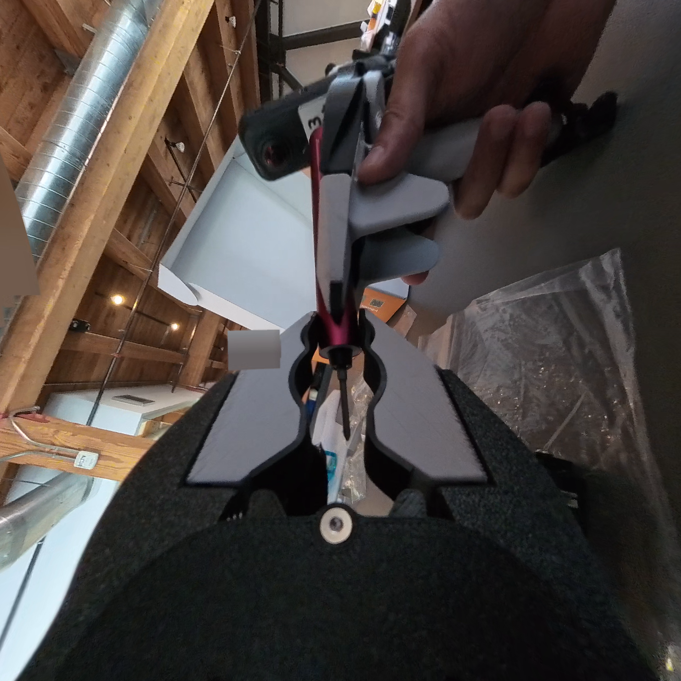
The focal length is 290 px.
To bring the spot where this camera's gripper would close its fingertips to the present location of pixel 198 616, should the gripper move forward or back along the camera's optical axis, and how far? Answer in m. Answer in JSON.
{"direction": "back", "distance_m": 0.111}

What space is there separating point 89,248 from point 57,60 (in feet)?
5.23

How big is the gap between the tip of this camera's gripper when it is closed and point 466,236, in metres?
0.18

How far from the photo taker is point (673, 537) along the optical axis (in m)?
0.09

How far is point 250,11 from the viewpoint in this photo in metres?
4.64

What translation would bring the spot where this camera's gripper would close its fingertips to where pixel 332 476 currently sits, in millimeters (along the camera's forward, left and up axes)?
(285, 13, -223)

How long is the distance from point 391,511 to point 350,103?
6.47 inches

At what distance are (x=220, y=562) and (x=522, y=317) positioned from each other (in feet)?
0.60

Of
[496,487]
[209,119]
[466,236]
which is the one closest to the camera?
[496,487]

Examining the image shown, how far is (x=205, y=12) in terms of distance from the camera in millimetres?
3082

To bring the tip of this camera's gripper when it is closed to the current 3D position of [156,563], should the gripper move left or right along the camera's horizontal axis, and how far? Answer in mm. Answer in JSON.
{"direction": "left", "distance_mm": 30}

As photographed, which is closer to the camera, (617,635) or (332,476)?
(617,635)

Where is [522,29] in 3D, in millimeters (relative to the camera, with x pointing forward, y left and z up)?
(134, -85, 146)

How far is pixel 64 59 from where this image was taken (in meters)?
2.43

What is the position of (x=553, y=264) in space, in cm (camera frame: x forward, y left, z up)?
(15.7, -11.8, 4.2)

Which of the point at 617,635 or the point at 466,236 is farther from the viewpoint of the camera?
the point at 466,236

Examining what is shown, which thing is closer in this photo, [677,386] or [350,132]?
[677,386]

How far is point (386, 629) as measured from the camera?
40 mm

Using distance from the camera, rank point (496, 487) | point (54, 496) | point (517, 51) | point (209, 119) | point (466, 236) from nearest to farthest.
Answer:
point (496, 487) < point (517, 51) < point (466, 236) < point (54, 496) < point (209, 119)

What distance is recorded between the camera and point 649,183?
0.12 metres

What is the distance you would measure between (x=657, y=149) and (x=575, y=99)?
0.09m

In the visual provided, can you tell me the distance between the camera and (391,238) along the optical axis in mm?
171

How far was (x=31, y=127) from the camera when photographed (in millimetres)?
2375

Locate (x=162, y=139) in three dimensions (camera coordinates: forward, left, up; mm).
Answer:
(4110, 2554, 2885)

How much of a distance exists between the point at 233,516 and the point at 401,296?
323 mm

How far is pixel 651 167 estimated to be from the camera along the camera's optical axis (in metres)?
0.12

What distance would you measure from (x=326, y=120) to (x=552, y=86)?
0.12 meters
